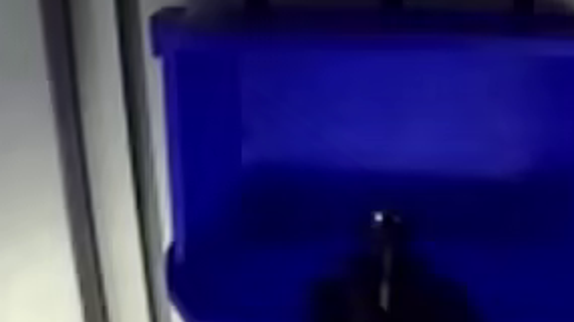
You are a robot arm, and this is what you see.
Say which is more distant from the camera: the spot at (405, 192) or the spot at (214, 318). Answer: the spot at (405, 192)
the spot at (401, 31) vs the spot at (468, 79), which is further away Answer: the spot at (468, 79)
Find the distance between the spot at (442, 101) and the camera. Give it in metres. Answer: 0.287 m
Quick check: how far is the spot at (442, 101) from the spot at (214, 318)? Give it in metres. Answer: 0.117 m
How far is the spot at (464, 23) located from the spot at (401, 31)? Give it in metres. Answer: 0.037 m
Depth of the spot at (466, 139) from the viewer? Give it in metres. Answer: 0.291 m
